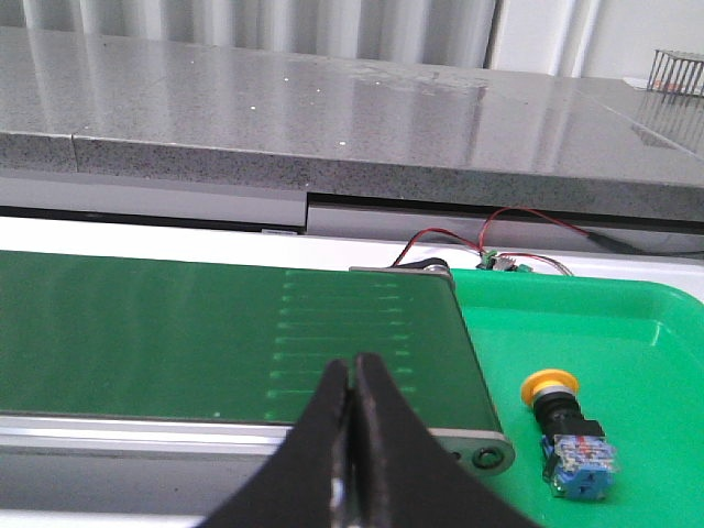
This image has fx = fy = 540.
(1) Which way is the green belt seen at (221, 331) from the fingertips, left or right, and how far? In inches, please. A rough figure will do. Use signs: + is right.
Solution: -3
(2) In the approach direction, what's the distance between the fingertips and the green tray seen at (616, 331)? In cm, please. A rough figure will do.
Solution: 33
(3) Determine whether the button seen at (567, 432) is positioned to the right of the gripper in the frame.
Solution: yes
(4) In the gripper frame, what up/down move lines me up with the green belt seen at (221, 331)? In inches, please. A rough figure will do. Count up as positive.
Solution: -4
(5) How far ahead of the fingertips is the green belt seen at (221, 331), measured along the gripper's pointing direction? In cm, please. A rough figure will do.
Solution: 19
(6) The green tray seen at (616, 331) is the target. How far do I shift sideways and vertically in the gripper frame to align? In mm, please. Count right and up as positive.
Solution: (229, -163)
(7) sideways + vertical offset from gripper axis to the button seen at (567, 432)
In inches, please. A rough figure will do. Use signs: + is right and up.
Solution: (5, -6)
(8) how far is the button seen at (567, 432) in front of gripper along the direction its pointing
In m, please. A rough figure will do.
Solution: 0.17
